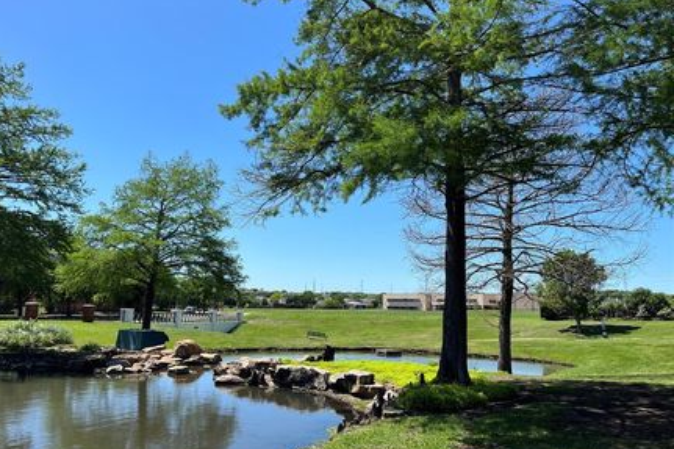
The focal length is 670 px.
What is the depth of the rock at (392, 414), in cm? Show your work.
Edges: (383, 413), (406, 415)
Physical size ≈ 39.3 cm
Size in the image = √((406 − 383)² + (415 − 413)²) = 23 px
Depth = focal length × physical size ÷ size in the image = 670 × 39.3 ÷ 23 = 1144.8 cm
